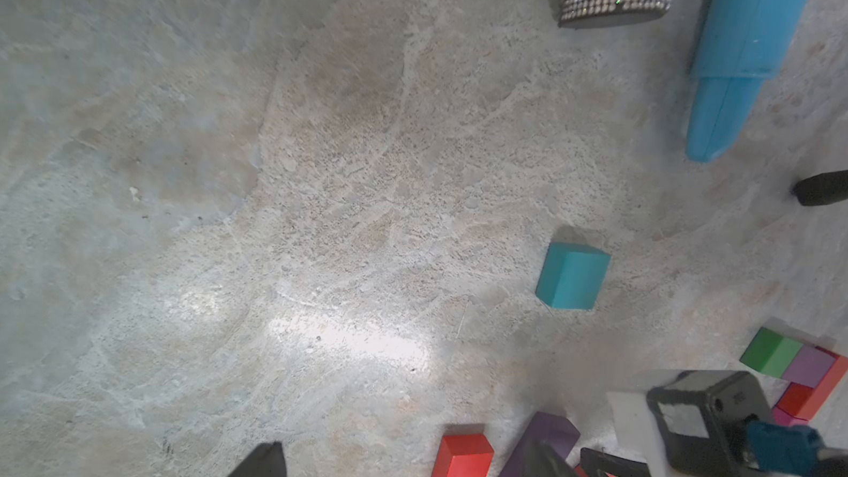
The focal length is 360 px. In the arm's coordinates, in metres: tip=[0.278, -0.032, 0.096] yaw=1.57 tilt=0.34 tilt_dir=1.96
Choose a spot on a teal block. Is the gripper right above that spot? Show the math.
Teal block: pixel (575, 266)
Spot straight below the gripper: (351, 304)
Offset right in the image ≈ 0.113 m
Offset up in the image ≈ 0.011 m
Image right, in the arm's axes = (cos(yaw), sin(yaw)) = (cos(1.57), sin(1.57)) = (0.001, 1.000)
Image up, in the arm's axes = (-sin(yaw), cos(yaw)) = (-1.000, 0.001)
Move = offset right * image right + offset up * image up = 0.113 * (0.001, 1.000) + 0.011 * (-1.000, 0.001) = (-0.011, 0.113) m
New position = tip + move = (0.278, -0.032) + (-0.011, 0.113) = (0.267, 0.081) m
Distance to move = sqrt((-0.011)^2 + 0.113^2) = 0.114 m
Lined up (within 0.02 m)? 0.114 >= 0.02, so no
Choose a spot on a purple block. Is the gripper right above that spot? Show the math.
Purple block: pixel (811, 365)
Spot straight below the gripper: (351, 304)
Offset right in the image ≈ 0.357 m
Offset up in the image ≈ -0.096 m
Image right, in the arm's axes = (cos(yaw), sin(yaw)) = (cos(1.57), sin(1.57)) = (0.001, 1.000)
Image up, in the arm's axes = (-sin(yaw), cos(yaw)) = (-1.000, 0.001)
Move = offset right * image right + offset up * image up = 0.357 * (0.001, 1.000) + (-0.096) * (-1.000, 0.001) = (0.096, 0.357) m
New position = tip + move = (0.278, -0.032) + (0.096, 0.357) = (0.374, 0.325) m
Distance to move = sqrt(0.096^2 + 0.357^2) = 0.370 m
Lined up (within 0.02 m)? 0.370 >= 0.02, so no
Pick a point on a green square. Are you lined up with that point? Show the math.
Green square: pixel (771, 351)
Spot straight below the gripper: (351, 304)
Offset right in the image ≈ 0.303 m
Offset up in the image ≈ -0.074 m
Image right, in the arm's axes = (cos(yaw), sin(yaw)) = (cos(1.57), sin(1.57)) = (0.001, 1.000)
Image up, in the arm's axes = (-sin(yaw), cos(yaw)) = (-1.000, 0.001)
Move = offset right * image right + offset up * image up = 0.303 * (0.001, 1.000) + (-0.074) * (-1.000, 0.001) = (0.074, 0.303) m
New position = tip + move = (0.278, -0.032) + (0.074, 0.303) = (0.352, 0.271) m
Distance to move = sqrt(0.074^2 + 0.303^2) = 0.312 m
Lined up (within 0.02 m)? 0.312 >= 0.02, so no
